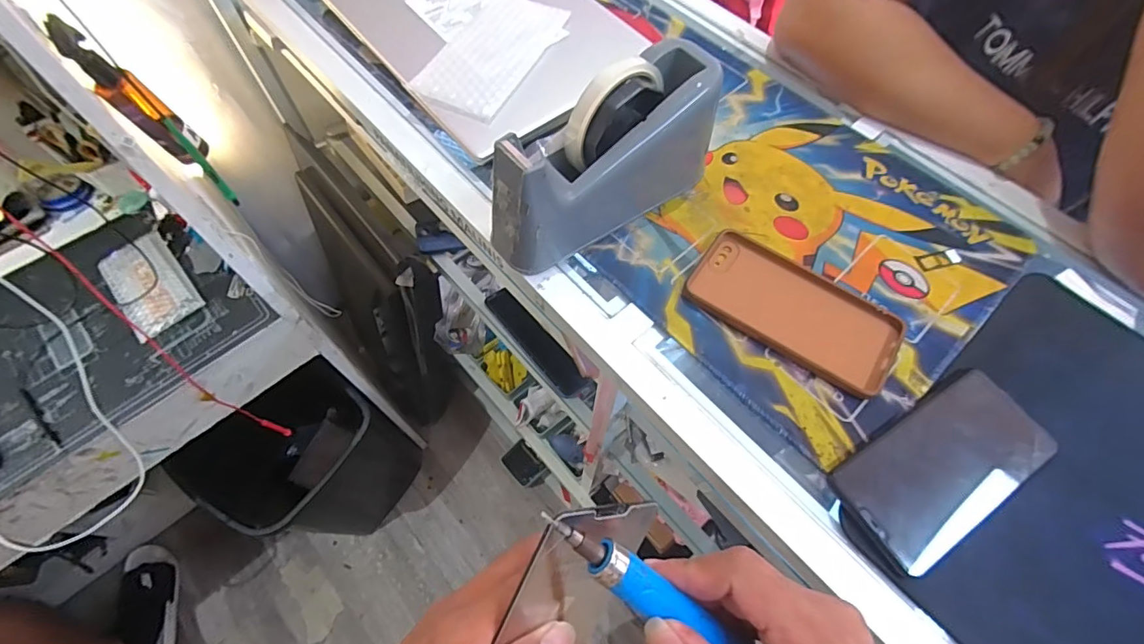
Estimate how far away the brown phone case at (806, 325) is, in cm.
39.3
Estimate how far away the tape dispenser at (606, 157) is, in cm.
38.9
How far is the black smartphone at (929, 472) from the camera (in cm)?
33.8
